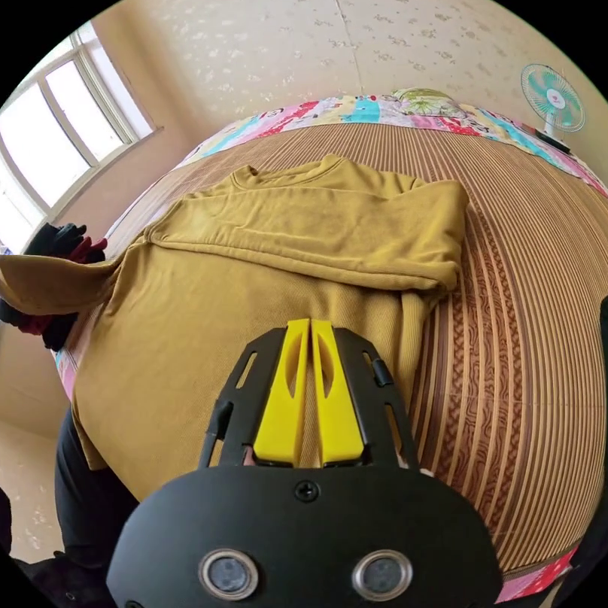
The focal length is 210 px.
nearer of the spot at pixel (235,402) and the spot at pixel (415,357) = The spot at pixel (235,402)
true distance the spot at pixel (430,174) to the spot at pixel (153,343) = 46 cm
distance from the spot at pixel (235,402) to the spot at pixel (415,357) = 13 cm
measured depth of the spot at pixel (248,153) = 54 cm
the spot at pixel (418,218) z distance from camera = 20 cm
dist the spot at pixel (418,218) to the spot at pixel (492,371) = 16 cm
